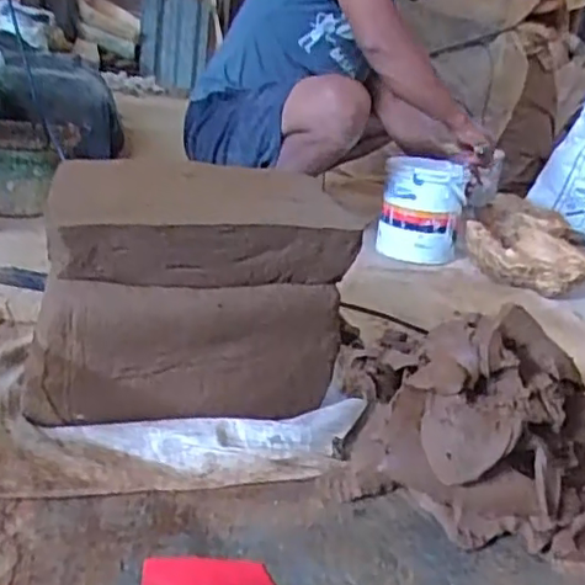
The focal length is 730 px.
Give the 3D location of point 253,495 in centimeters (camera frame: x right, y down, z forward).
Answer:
(-3.9, 20.1, 71.9)

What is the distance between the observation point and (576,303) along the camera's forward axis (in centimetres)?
132.4

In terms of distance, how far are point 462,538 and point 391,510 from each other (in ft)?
0.253

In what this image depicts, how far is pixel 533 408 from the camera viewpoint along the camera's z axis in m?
0.668

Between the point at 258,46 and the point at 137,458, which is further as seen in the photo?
the point at 258,46

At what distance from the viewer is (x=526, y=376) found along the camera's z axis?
2.321 ft

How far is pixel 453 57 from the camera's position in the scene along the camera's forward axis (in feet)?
7.132

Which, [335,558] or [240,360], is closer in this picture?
[335,558]

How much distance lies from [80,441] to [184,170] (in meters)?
0.332

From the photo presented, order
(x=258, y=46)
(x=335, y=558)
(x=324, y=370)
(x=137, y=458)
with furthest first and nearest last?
(x=258, y=46), (x=324, y=370), (x=137, y=458), (x=335, y=558)

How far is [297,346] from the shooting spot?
0.823 meters

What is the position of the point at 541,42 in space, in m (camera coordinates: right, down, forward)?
(0.777, -0.781, 2.280)

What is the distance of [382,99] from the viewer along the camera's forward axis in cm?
152.6

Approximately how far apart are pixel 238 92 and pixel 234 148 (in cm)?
16.5

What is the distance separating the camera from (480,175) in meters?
1.505

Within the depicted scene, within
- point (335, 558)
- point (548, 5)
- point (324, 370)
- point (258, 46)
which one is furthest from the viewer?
point (548, 5)

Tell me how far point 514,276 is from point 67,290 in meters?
0.855

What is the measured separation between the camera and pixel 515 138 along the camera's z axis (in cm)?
228.9

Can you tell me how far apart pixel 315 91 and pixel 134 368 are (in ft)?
2.285

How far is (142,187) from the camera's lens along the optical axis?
814mm

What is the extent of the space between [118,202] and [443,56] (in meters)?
1.646

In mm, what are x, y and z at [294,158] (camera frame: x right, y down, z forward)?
(5, -256, 1398)

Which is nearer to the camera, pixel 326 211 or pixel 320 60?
pixel 326 211
